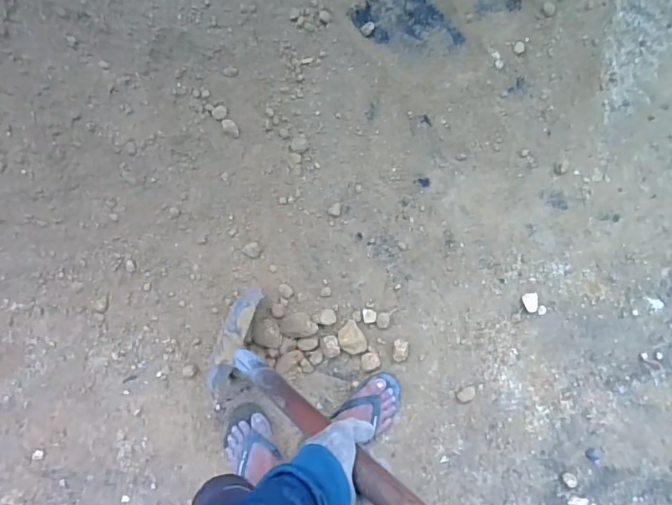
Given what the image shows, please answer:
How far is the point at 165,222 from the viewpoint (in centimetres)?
112.0

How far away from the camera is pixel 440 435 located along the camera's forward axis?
1152mm

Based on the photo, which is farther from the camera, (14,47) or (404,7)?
(404,7)

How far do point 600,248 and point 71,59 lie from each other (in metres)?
1.226

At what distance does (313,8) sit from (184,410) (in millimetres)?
961

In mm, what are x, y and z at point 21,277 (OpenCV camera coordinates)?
(-682, 53, 1104)

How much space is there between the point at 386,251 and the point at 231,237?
1.188 feet

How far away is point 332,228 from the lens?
1.197 m

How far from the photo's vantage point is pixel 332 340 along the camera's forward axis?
3.756 feet

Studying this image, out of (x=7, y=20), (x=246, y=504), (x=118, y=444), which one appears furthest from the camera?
(x=118, y=444)

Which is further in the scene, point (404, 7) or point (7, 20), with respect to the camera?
point (404, 7)

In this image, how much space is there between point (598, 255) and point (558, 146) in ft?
0.910

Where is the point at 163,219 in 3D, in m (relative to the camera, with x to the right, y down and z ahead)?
(-0.380, -0.072, 1.116)

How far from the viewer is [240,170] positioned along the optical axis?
1148mm

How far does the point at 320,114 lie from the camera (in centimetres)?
119.2

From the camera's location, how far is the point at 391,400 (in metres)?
1.130

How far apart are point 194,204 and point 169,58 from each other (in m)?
0.307

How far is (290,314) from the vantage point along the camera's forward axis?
3.752 ft

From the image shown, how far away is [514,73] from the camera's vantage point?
1223 mm

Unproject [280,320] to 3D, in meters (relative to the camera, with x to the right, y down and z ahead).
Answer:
(-0.124, 0.153, 1.140)

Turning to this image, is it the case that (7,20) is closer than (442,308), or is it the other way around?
(7,20)

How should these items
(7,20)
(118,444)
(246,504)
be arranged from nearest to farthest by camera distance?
(246,504), (7,20), (118,444)

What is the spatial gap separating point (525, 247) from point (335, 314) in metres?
0.482
